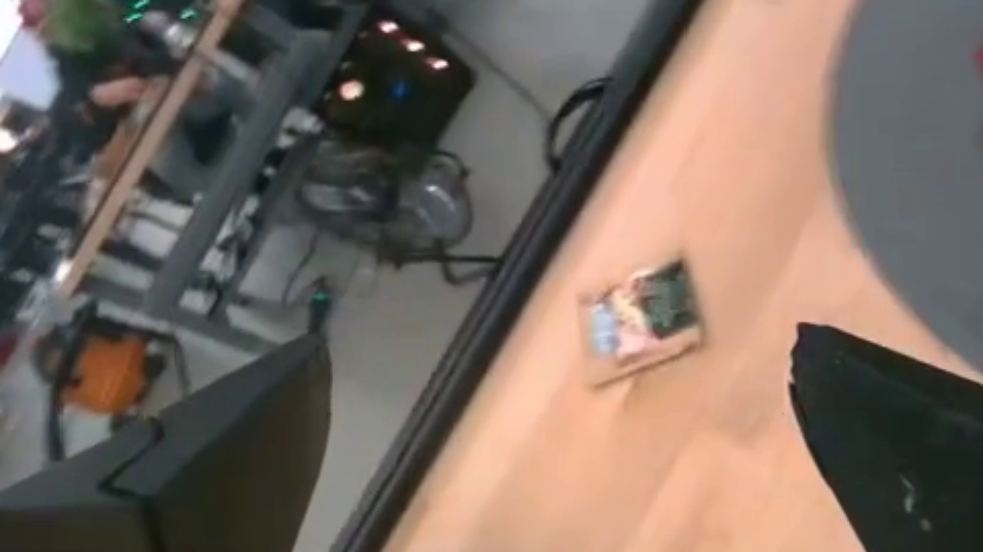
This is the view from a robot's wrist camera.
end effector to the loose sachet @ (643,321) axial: 248 mm
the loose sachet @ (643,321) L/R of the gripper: right
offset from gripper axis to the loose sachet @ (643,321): right 76 mm, down 125 mm
